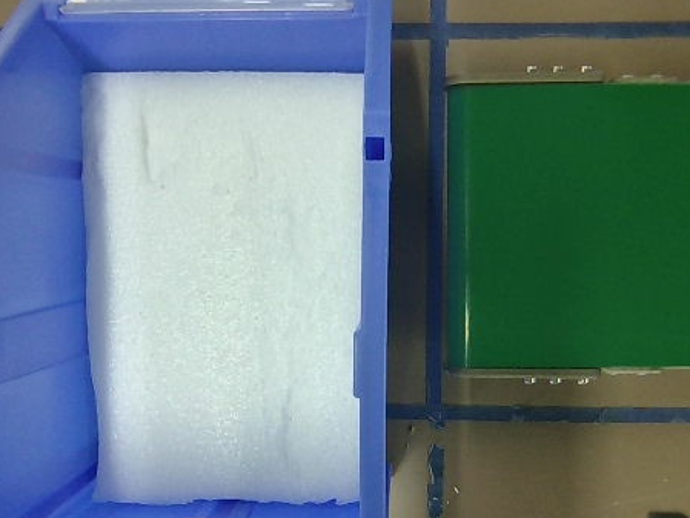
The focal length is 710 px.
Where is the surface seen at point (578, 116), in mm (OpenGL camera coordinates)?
(121, 74, -367)

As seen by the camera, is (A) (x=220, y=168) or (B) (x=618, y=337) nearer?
(B) (x=618, y=337)

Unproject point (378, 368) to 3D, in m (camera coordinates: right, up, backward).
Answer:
(0.015, -0.048, -0.314)

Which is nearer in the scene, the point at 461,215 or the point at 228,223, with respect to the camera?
the point at 461,215

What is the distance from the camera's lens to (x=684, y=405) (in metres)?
0.441

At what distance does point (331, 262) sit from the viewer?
42.0 cm

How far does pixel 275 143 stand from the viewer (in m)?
0.423

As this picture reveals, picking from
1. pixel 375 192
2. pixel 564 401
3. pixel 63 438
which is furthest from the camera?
pixel 564 401

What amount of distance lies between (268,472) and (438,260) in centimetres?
16.6

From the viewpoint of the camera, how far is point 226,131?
42.5cm

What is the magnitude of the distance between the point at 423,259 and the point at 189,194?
0.485ft

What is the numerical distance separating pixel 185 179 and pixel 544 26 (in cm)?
23.8

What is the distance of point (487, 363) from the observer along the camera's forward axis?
375 millimetres

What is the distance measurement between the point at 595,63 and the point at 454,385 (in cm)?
21.8

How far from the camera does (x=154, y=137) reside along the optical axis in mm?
429

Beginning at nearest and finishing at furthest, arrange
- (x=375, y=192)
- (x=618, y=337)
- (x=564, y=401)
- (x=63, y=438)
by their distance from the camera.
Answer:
(x=375, y=192) → (x=618, y=337) → (x=63, y=438) → (x=564, y=401)

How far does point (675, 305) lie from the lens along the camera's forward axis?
36.7cm

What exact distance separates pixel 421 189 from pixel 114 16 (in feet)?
0.660

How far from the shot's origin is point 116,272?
430 millimetres

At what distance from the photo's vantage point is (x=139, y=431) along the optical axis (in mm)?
430

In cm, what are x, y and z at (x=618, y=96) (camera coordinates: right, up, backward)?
(14.1, 8.4, -36.5)

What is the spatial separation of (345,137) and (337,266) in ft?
0.248
